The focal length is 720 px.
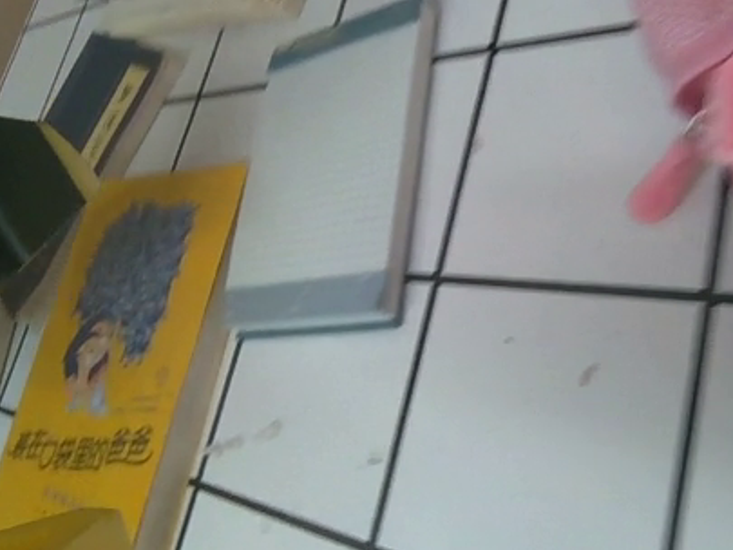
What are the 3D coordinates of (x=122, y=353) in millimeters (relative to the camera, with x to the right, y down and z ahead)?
(-118, 38, 356)

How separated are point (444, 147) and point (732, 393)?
14.8cm

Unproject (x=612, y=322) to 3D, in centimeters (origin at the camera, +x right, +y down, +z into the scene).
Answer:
(7.8, 1.5, 22.0)

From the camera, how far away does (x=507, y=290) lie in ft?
0.814

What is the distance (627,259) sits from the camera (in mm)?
224

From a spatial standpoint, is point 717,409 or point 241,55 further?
point 241,55

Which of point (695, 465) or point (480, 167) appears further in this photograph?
point (480, 167)

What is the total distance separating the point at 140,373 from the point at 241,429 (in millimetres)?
64

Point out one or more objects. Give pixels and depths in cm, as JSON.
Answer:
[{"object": "tiled table", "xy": [547, 418], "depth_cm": 22.3}]

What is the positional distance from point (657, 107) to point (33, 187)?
224 mm

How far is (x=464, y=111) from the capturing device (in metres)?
0.289

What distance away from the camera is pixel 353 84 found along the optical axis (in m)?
0.323

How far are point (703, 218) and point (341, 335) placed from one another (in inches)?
5.67

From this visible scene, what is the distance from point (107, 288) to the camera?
38.5 cm

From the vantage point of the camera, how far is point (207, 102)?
1.359ft

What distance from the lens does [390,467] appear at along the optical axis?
0.254 m

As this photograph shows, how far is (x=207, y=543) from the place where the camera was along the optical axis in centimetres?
29.8

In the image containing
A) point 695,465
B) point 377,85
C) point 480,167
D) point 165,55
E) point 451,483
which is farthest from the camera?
point 165,55
